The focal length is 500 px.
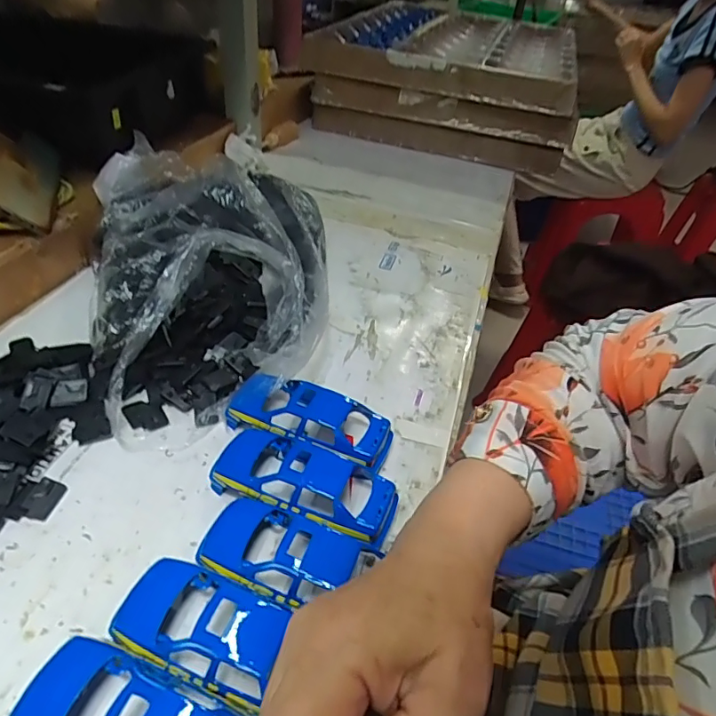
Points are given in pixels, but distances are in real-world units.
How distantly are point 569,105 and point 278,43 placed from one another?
63.5 centimetres

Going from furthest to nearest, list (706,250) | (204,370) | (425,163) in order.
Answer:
1. (706,250)
2. (425,163)
3. (204,370)

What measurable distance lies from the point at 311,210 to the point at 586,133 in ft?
4.940

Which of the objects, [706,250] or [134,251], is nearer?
[134,251]

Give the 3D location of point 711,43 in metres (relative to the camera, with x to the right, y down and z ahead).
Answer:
(0.981, -0.875, 1.385)

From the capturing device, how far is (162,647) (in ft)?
0.855

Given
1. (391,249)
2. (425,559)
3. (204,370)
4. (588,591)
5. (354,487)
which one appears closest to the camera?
(425,559)

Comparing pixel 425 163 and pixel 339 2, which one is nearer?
pixel 425 163

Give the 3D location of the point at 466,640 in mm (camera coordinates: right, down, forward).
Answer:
(38, 99, 175)

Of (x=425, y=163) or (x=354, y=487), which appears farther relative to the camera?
(x=425, y=163)

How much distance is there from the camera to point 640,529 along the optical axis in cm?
23.0

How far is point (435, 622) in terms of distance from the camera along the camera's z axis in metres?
0.176

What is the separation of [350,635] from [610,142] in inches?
71.34

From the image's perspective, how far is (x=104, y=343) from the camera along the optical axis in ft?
1.388

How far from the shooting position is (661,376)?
9.62 inches

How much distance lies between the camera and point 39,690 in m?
0.246

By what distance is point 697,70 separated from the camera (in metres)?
1.362

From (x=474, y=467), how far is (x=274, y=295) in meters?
0.290

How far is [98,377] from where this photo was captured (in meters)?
0.409

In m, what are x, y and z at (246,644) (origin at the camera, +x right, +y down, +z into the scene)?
(-0.060, 0.154, 0.267)

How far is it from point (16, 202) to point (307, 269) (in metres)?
0.270

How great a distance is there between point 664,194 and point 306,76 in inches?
58.78

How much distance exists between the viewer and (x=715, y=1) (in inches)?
54.71
